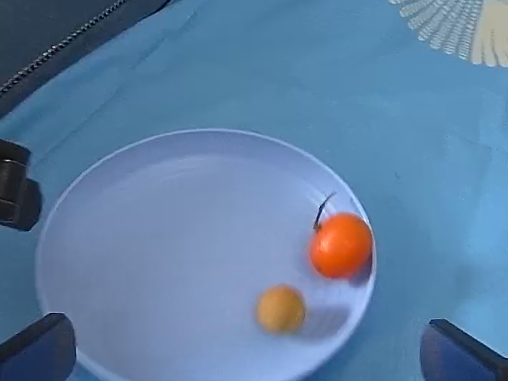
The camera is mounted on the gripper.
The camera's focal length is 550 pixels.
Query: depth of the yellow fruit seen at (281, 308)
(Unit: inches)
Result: That's 11.1 in.
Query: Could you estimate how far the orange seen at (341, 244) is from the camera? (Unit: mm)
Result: Somewhere near 299 mm.
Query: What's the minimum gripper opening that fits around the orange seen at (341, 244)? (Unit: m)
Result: 0.036 m or so.
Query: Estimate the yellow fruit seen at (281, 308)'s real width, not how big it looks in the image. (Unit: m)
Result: Somewhere near 0.027 m.
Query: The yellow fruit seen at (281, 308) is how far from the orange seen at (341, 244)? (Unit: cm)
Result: 4.9 cm or so.
